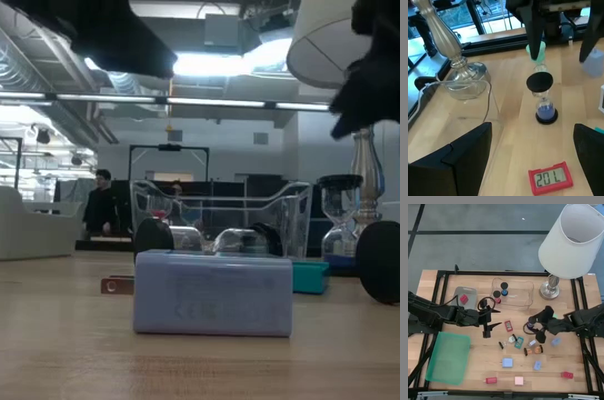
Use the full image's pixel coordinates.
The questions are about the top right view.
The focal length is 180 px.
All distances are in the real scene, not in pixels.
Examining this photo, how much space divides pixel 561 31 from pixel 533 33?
337 millimetres

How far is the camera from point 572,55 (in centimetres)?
49.0

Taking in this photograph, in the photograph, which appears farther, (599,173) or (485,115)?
(485,115)

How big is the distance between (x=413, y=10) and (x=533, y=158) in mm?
2298

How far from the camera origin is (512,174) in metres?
0.30

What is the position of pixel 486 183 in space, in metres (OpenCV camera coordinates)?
(-0.033, 0.147, 0.304)

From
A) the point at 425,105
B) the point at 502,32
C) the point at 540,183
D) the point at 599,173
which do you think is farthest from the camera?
the point at 502,32

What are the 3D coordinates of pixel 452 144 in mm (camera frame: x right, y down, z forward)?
(-23, 20, 76)

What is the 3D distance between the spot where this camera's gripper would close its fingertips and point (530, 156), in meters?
0.23

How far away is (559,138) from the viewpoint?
32.2 cm

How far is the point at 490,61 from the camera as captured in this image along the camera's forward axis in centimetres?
60.1

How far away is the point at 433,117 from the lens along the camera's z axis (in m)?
0.47

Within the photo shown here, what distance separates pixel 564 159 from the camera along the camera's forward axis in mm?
292

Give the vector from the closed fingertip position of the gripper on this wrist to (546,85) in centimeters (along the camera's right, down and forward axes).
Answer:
(5.2, -4.1, 18.2)

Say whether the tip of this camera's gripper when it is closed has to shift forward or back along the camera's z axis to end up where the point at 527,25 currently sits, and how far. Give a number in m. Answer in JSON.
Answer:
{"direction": "forward", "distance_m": 0.153}

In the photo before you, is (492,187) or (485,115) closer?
(492,187)

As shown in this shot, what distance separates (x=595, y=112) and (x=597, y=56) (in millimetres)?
127

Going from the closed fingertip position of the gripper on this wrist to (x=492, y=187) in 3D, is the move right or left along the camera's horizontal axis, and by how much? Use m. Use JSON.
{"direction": "left", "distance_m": 0.038}

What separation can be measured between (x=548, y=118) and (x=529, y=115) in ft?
0.16

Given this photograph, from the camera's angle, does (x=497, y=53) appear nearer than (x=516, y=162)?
No

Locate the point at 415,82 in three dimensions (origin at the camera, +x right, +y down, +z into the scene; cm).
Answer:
(-29.2, -5.0, 58.5)

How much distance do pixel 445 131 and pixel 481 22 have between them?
2085 millimetres

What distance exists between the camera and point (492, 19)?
2.27 meters

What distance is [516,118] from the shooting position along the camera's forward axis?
388 millimetres

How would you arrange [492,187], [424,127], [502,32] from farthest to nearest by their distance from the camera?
[502,32], [424,127], [492,187]

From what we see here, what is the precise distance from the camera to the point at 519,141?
1.129 feet

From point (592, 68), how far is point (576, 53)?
0.12 m
